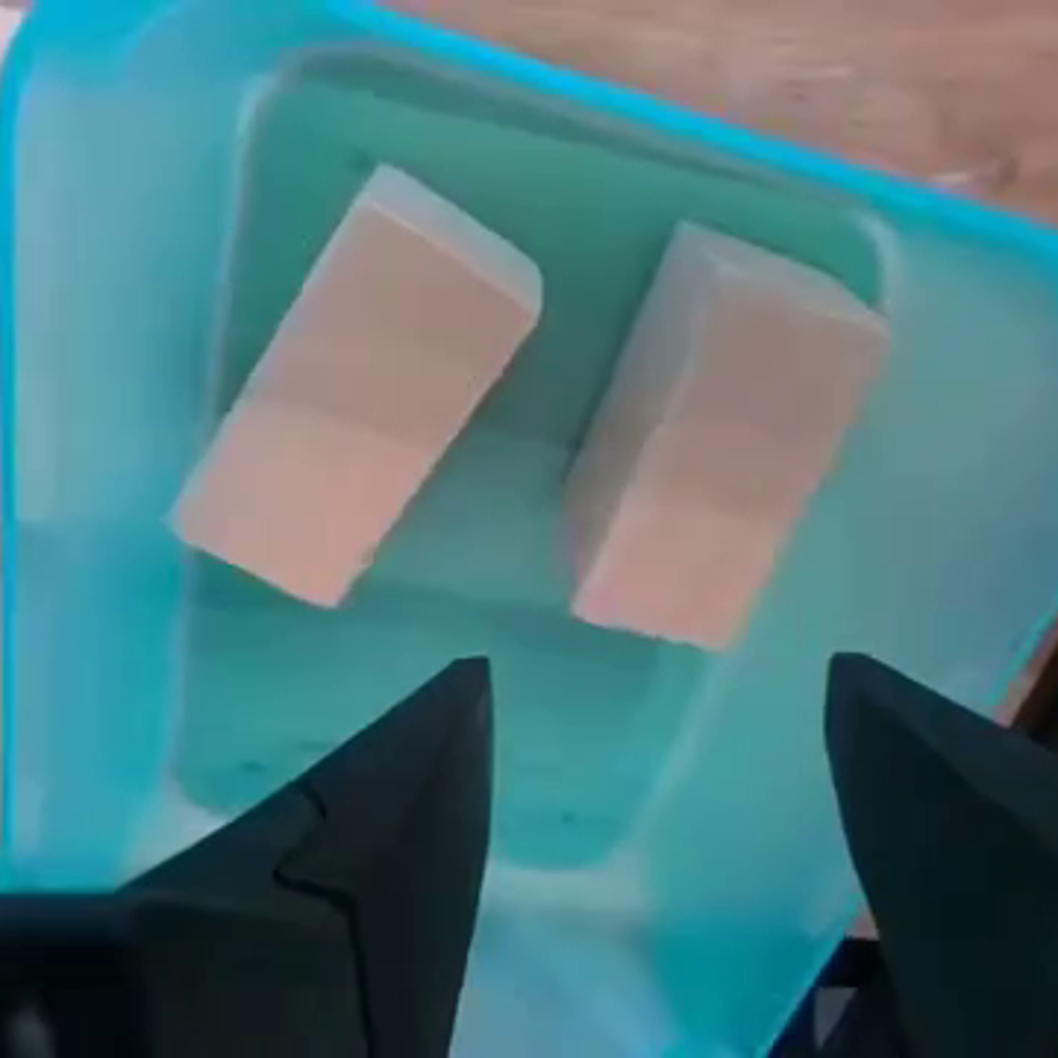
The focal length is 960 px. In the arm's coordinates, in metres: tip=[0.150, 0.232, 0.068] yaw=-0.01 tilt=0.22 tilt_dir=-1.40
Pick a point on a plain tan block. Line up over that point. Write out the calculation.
Plain tan block: at (407, 324)
Where the gripper would land: (634, 491)
Offset right in the image ≈ -0.032 m
Offset up in the image ≈ 0.028 m
Image right, in the arm's axes = (cos(yaw), sin(yaw)) = (cos(-0.01), sin(-0.01)) = (1.000, -0.010)
Image up, in the arm's axes = (-sin(yaw), cos(yaw)) = (0.010, 1.000)
Move = offset right × image right + offset up × image up = -0.032 × (1.000, -0.010) + 0.028 × (0.010, 1.000) = (-0.032, 0.028) m
Target = tip + move = (0.150, 0.232) + (-0.032, 0.028) = (0.118, 0.260) m
Length of the move = √((-0.032)² + 0.028²) = 0.043 m
Lined up already (within 0.02 m)? 0.043 ≥ 0.02, so no
